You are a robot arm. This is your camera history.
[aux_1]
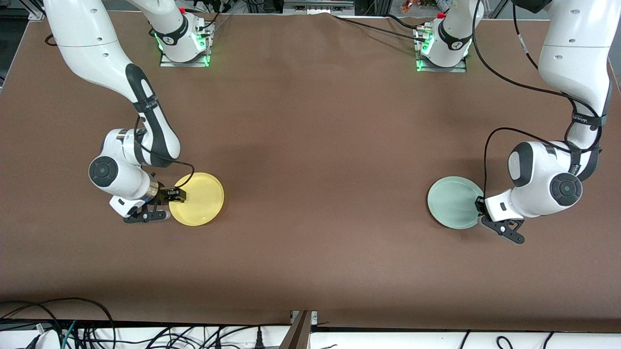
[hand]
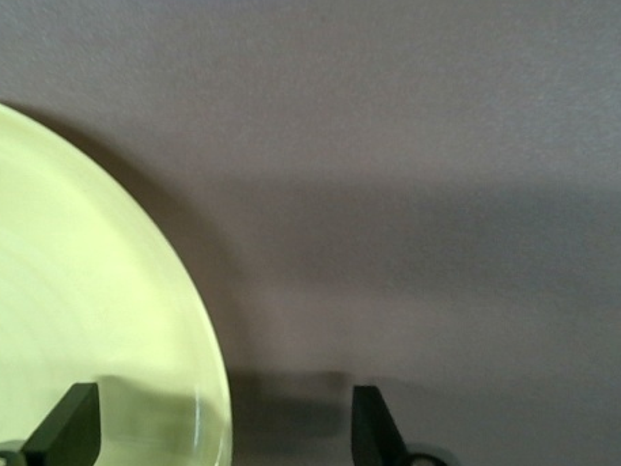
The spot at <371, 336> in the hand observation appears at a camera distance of six inches.
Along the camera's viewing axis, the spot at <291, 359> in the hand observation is six inches out.
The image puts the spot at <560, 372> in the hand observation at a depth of six inches.
